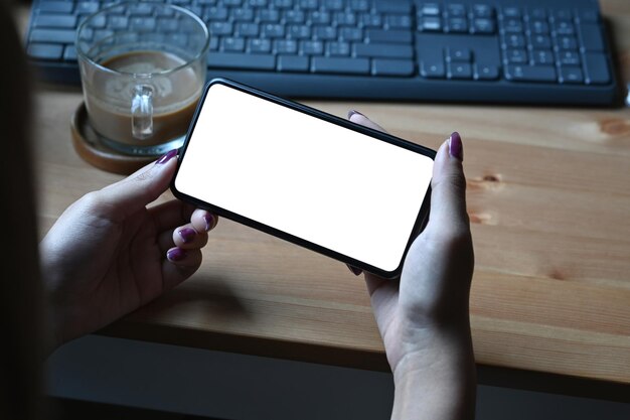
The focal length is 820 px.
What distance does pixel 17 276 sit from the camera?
0.30m

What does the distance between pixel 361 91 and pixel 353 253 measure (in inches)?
8.5

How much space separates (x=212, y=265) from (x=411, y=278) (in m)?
0.17

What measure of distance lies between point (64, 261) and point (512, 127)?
0.42m

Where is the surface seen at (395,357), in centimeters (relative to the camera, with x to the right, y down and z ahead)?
(6, 11, 61)

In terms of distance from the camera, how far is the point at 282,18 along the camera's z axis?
0.81 metres

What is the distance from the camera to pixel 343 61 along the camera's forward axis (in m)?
0.78

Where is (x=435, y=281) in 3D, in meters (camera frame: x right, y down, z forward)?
(0.09, 0.05, 0.58)

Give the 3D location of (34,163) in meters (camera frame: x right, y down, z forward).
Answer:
(-0.11, -0.02, 0.31)

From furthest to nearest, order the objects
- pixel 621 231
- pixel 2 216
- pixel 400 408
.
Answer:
pixel 621 231 → pixel 400 408 → pixel 2 216

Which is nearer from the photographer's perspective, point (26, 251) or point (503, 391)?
point (26, 251)

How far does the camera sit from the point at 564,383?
62 centimetres

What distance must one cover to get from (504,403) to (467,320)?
0.18 m

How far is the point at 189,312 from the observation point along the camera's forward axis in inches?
25.1

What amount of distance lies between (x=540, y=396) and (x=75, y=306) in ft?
1.30

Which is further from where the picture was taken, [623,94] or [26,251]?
[623,94]

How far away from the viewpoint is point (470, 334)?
599 millimetres

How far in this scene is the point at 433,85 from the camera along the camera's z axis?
0.78 metres

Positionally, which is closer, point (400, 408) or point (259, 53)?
point (400, 408)

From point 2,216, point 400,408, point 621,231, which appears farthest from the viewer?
point 621,231

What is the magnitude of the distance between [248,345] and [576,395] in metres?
0.26

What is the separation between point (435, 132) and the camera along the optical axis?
76 centimetres

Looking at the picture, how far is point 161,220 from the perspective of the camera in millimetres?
677
